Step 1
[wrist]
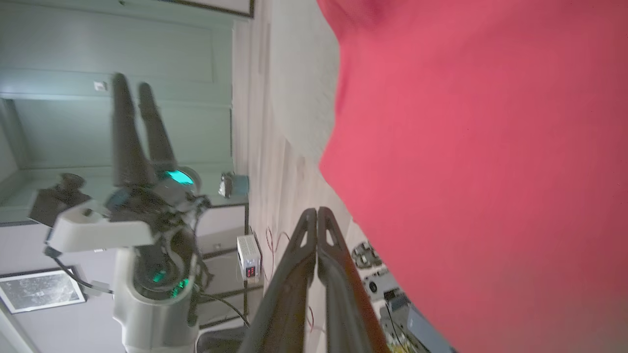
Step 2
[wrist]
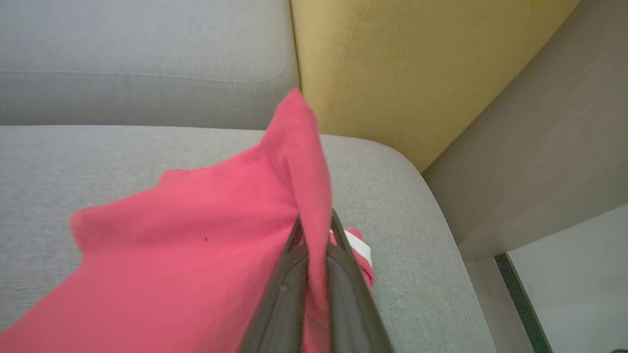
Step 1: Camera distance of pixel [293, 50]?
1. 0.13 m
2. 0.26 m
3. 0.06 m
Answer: 2.
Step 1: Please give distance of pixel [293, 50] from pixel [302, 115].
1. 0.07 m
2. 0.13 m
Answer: 1.
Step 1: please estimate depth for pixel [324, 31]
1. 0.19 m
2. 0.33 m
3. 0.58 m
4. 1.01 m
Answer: 1.
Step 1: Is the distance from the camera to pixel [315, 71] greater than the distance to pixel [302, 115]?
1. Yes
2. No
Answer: 2.
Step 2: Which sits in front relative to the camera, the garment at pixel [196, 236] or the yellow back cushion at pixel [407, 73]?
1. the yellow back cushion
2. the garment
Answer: 2.
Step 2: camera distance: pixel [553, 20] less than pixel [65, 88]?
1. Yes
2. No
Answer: 1.
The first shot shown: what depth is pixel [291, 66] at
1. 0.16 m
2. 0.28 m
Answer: 2.
